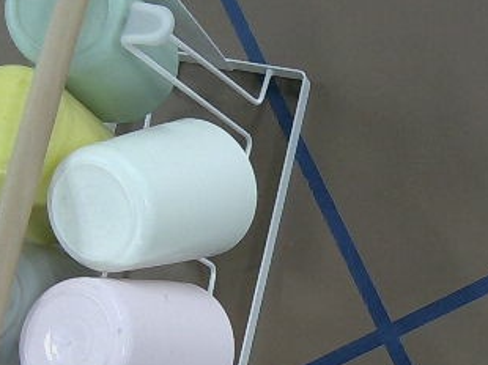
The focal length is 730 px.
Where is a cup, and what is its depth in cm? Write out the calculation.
Position in the image: (159, 195)
Edges: (50, 219), (253, 174)
Span in pixels = sqrt((253 - 50)^2 + (219 - 174)^2) = 208 px
Physical span ≈ 10.2 cm
Distance = focal length * physical span / span in pixels = 730 * 10.2 / 208 = 35.8 cm
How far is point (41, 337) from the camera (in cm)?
31.5
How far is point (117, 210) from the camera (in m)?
0.32
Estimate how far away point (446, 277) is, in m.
0.45
